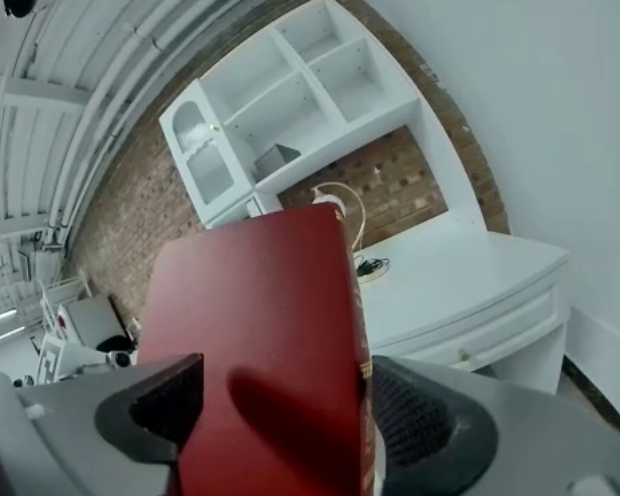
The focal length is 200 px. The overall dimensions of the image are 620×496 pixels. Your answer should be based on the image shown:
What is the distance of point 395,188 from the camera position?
0.93 m

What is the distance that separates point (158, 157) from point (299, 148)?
114.9 cm

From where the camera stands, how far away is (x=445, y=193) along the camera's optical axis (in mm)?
801

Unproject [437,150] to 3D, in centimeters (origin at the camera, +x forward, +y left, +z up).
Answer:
(69.1, -49.2, 36.7)

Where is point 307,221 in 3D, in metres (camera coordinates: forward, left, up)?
(0.144, 0.002, 0.019)

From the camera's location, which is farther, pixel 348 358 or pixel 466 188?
pixel 466 188

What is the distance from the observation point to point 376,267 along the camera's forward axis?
773 millimetres

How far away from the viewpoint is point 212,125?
73.8 cm

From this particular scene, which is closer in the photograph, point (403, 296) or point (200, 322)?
point (200, 322)

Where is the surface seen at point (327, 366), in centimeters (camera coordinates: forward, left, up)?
(11.0, -1.2, -6.9)

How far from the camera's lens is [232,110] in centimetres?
93.5

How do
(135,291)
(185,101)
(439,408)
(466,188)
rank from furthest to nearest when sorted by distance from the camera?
(135,291) > (185,101) > (466,188) > (439,408)

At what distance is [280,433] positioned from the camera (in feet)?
0.32

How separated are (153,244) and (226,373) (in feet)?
5.83

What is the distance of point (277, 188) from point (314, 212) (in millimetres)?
812

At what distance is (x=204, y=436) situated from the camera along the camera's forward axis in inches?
3.82

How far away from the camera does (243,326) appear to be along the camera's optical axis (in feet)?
0.41

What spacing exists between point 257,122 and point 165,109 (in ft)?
3.32

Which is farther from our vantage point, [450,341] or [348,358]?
[450,341]

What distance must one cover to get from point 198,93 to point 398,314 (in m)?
1.16

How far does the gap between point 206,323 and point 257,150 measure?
1.04 meters

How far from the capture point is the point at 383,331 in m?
0.41

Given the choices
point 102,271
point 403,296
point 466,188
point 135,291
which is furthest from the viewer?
point 102,271
